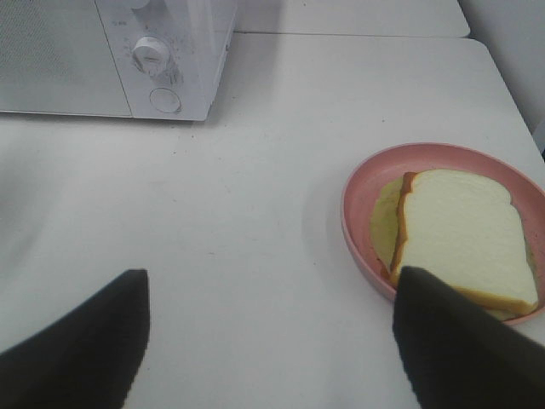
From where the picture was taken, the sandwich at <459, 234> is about 37 cm away.
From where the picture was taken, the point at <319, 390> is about 33 cm away.
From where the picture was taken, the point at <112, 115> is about 53 cm away.
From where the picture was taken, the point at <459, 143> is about 52 cm away.
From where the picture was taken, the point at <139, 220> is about 45 cm away.
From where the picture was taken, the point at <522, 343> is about 8 cm away.
